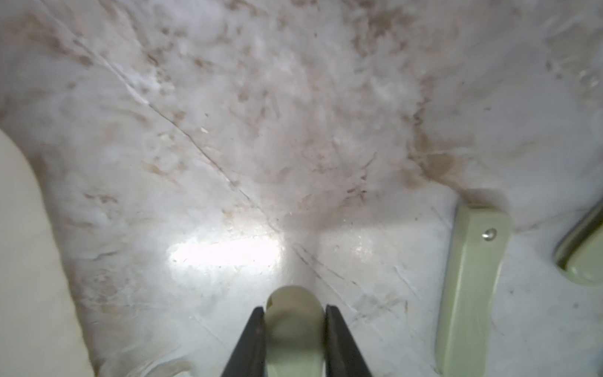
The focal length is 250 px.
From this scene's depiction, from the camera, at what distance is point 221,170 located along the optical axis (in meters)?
0.115

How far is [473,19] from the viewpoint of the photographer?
0.094 meters

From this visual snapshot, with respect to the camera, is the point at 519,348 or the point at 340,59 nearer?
the point at 340,59

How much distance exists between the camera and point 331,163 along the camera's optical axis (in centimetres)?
11.3

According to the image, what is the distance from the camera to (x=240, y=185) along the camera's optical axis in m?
0.117

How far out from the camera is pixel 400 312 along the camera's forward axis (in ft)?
0.455

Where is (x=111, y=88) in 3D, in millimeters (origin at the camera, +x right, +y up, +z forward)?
(-82, 40, 104)

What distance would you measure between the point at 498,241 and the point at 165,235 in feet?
0.514

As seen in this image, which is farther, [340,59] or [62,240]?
[62,240]

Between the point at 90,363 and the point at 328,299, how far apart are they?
0.486ft

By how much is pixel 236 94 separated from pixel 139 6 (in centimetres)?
4.8

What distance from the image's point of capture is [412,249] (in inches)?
4.97

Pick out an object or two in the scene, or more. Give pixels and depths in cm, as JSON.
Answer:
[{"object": "sage green fruit knife", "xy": [294, 343], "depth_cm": 8.7}]

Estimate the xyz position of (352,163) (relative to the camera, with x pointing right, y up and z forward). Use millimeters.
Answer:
(23, 11, 113)

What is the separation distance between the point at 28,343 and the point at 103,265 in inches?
1.46

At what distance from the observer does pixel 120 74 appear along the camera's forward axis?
10.3 centimetres

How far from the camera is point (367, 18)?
94 millimetres

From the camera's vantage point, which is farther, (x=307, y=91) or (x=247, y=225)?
(x=247, y=225)
